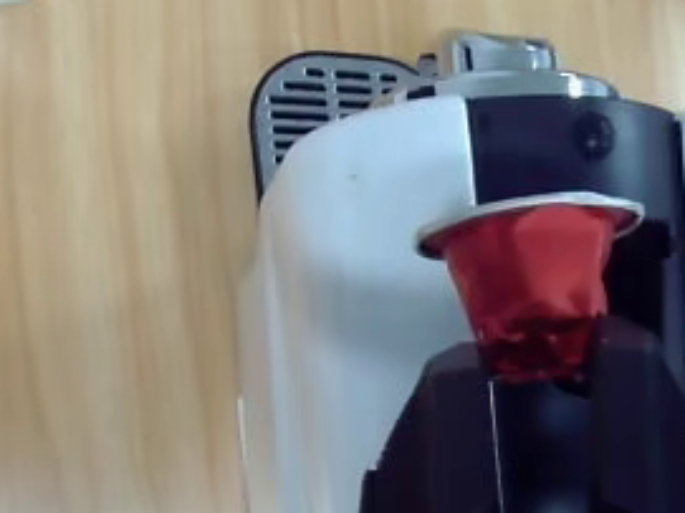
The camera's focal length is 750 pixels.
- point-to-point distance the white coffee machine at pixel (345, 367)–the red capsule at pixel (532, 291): 59 millimetres
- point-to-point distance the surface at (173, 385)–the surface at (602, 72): 260 millimetres
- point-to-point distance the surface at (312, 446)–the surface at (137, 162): 203 millimetres
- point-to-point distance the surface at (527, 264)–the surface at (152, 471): 258 millimetres
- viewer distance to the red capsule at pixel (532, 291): 106 millimetres
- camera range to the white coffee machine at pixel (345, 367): 155 millimetres
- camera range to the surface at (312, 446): 167 millimetres
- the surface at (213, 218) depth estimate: 345 millimetres
